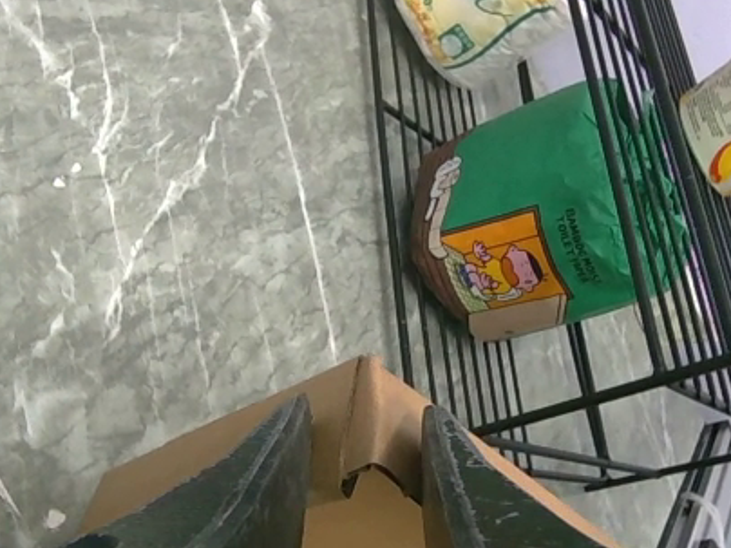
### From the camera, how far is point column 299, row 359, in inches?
12.6 inches

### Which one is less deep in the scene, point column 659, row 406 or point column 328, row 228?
point column 328, row 228

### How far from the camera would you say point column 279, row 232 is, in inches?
13.5 inches

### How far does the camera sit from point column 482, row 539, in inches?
3.0 inches

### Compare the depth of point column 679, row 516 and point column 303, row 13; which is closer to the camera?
point column 303, row 13

